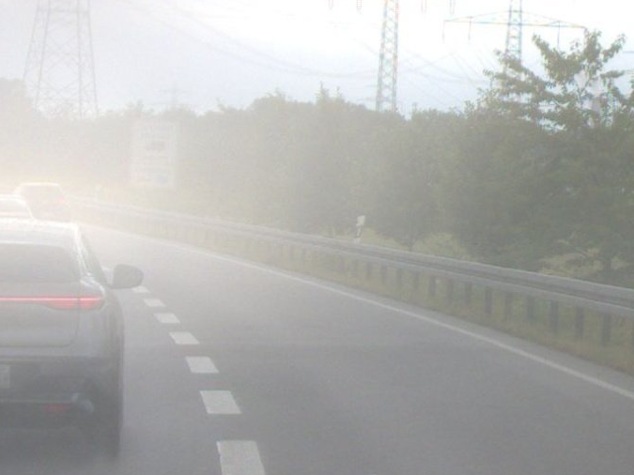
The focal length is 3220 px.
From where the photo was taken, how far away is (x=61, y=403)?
61.4 ft

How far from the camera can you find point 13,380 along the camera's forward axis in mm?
18579

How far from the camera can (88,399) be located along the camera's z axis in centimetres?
1867

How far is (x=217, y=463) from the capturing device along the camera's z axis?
1967cm

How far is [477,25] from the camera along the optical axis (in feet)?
110

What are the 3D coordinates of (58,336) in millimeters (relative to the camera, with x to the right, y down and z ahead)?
(-1506, 576, 18743)

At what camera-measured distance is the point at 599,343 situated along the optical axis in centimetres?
3600

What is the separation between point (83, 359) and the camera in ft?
61.2

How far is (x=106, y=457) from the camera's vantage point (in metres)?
18.7

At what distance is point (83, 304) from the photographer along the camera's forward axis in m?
18.8
